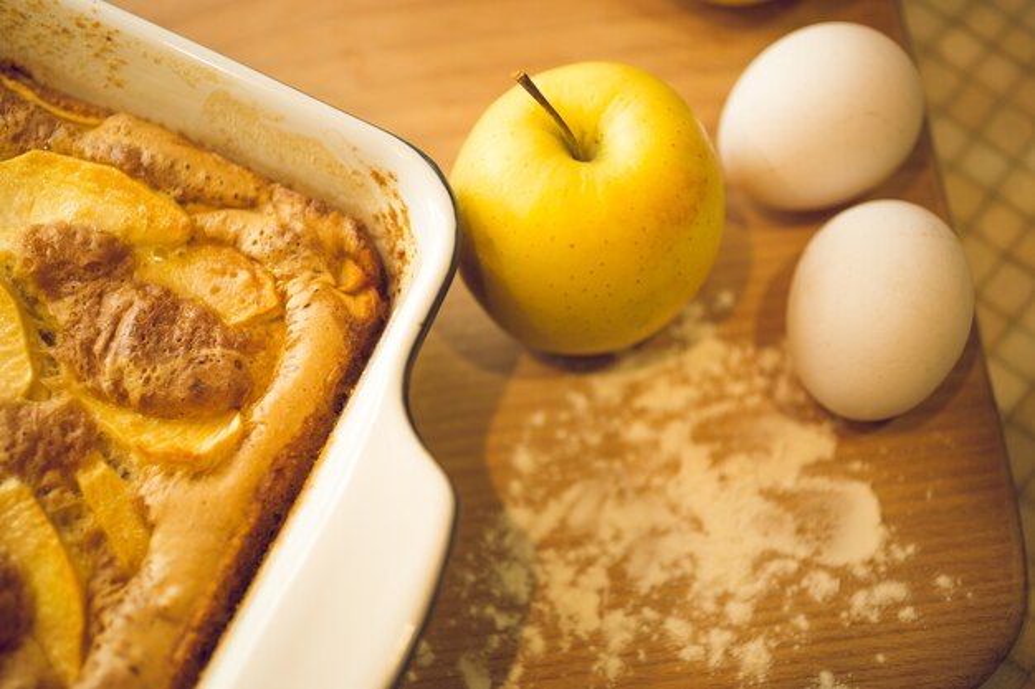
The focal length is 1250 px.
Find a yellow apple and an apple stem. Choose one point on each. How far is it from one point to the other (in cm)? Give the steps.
Yellow apple: pixel (589, 209), depth ≈ 29.7 cm
Apple stem: pixel (551, 111), depth ≈ 30.0 cm
Offset across the image ≈ 2.5 cm
Depth offset = 30.0 − 29.7 = 0.3 cm
Distance = √(offset across the image² + depth offset²) = √(2.5² + 0.3²) = 2.5 cm
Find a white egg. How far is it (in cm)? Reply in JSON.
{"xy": [878, 309], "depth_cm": 30.9}
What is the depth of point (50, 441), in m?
0.28
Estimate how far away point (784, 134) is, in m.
0.33
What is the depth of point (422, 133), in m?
0.38
